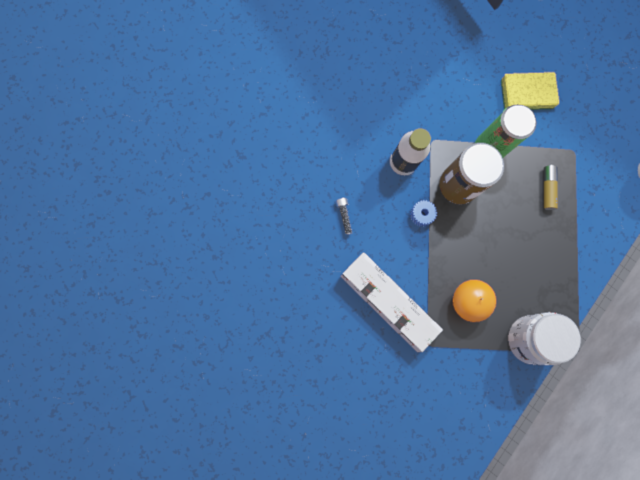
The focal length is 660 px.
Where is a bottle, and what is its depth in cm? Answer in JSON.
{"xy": [410, 151], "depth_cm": 97.9}
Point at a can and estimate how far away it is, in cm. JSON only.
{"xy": [471, 173], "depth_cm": 95.2}
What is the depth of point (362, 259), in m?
1.007
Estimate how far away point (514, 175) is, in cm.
108.7
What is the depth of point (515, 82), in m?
1.090
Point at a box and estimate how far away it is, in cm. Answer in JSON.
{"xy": [391, 303], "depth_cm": 99.9}
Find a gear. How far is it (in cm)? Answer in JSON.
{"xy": [426, 210], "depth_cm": 104.8}
